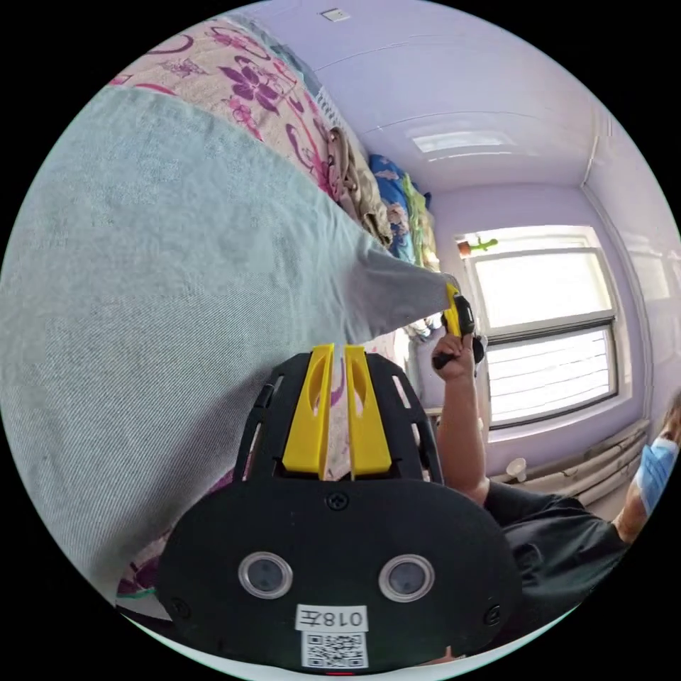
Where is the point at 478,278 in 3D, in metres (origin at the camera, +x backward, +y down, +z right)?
(-1.442, -0.583, 1.185)

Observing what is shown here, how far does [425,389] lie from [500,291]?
1.082 m

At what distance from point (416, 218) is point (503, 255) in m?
0.988

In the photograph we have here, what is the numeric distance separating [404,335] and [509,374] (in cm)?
118.5

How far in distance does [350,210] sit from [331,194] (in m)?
0.073

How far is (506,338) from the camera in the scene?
136.0cm

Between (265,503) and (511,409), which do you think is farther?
(511,409)

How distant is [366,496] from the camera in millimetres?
48

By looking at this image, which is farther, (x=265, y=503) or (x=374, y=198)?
(x=374, y=198)

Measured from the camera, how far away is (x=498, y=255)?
136.1 centimetres

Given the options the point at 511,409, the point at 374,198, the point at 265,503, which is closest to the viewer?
the point at 265,503

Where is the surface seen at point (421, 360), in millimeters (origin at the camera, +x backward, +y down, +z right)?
(-1545, 116, 646)

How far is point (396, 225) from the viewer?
3.101 ft

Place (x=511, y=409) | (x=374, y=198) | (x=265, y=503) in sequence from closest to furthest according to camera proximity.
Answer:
(x=265, y=503) → (x=374, y=198) → (x=511, y=409)

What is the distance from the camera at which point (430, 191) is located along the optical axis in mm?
1555

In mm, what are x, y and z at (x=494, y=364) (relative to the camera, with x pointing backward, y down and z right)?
(-1492, 175, 1381)

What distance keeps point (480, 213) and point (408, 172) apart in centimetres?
78.4

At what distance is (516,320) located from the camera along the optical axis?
129.1cm

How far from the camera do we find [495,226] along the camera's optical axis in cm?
132.3

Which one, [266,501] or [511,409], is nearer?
[266,501]

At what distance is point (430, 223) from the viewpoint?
4.889 feet

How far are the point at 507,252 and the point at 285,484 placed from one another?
2177 mm

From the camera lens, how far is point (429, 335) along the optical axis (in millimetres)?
1443
